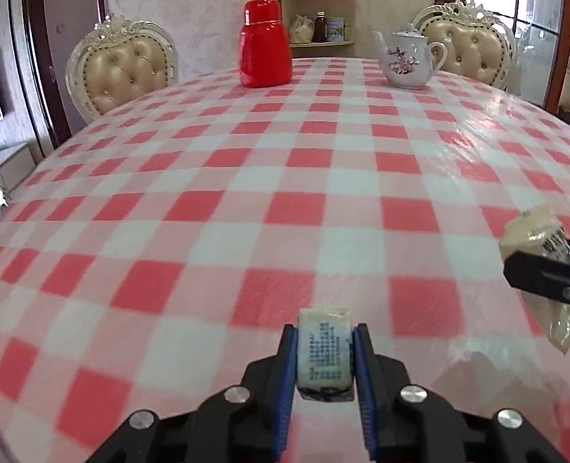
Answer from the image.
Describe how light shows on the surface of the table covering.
Soft, glossy reflections

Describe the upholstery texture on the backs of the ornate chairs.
Button-tufted

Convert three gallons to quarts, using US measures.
12 quarts

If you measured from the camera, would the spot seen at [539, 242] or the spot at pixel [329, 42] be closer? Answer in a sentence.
Of the spot seen at [539, 242] and the spot at pixel [329, 42], the lower depth value goes to the spot seen at [539, 242].

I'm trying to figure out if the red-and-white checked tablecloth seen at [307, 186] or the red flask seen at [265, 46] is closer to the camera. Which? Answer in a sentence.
Comparing the red-and-white checked tablecloth seen at [307, 186] with the red flask seen at [265, 46], the nearer to the camera is the red-and-white checked tablecloth.

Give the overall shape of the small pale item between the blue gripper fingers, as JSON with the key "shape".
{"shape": "rectangular"}

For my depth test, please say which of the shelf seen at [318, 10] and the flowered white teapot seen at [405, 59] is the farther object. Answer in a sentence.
Measured from the camera, the farther of the shelf seen at [318, 10] and the flowered white teapot seen at [405, 59] is the shelf.

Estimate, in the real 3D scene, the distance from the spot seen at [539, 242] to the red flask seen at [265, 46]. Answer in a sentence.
The real-world distance between the spot seen at [539, 242] and the red flask seen at [265, 46] is approximately 29.3 inches.

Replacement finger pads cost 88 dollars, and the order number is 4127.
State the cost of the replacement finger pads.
The replacement finger pads cost 88 dollars.

